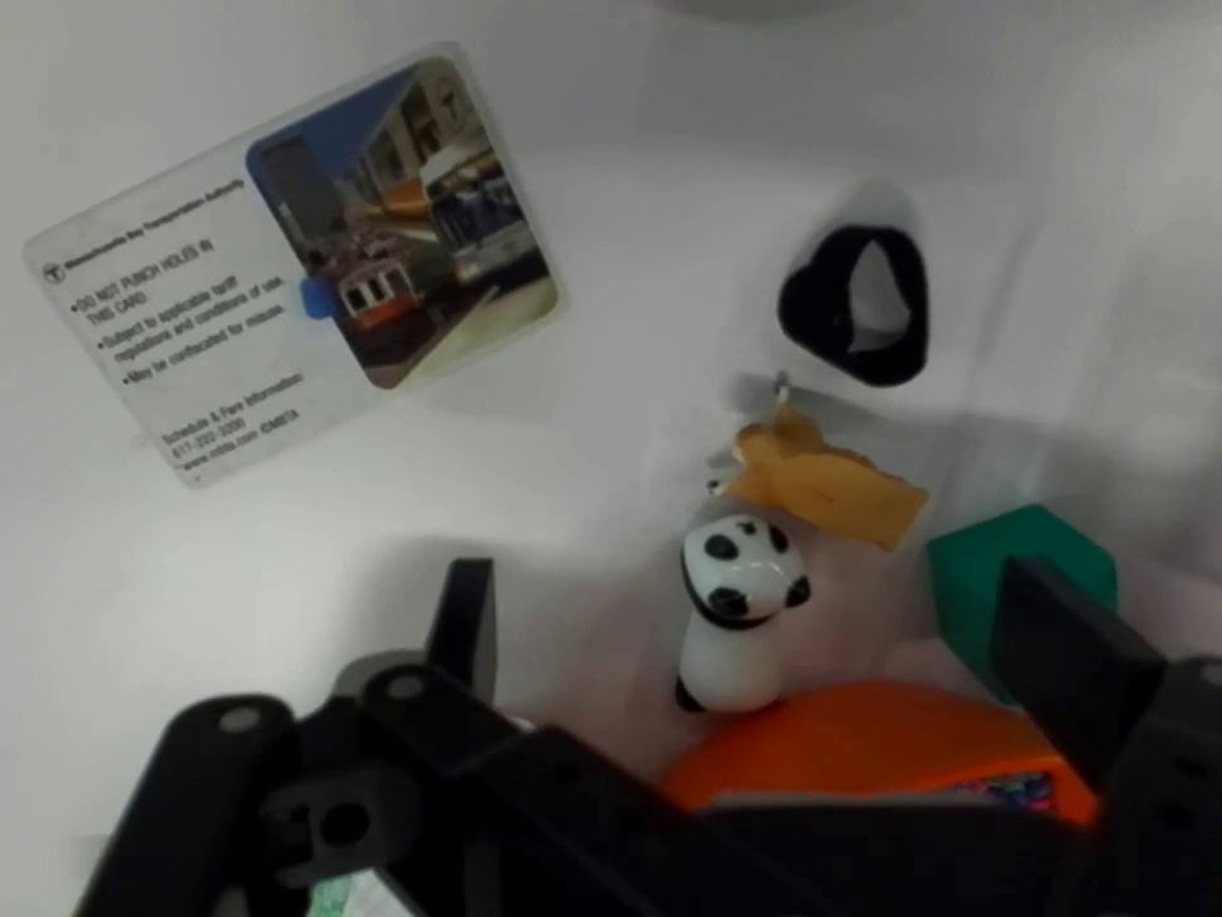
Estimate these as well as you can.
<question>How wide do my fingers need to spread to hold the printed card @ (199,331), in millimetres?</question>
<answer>A gripper closing on the printed card @ (199,331) needs an opening of about 54 mm.</answer>
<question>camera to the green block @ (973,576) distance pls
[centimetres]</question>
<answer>Relative to the camera, the green block @ (973,576) sits at a depth of 20.6 cm.</answer>
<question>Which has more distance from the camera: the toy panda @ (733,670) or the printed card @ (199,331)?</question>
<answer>In terms of distance to the camera, between the printed card @ (199,331) and the toy panda @ (733,670) the larger belongs to the toy panda.</answer>
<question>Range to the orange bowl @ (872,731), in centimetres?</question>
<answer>The z-distance from the camera to the orange bowl @ (872,731) is 20.4 cm.</answer>
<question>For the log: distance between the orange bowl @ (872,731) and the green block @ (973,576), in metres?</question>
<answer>The real-world distance between the orange bowl @ (872,731) and the green block @ (973,576) is approximately 0.041 m.</answer>
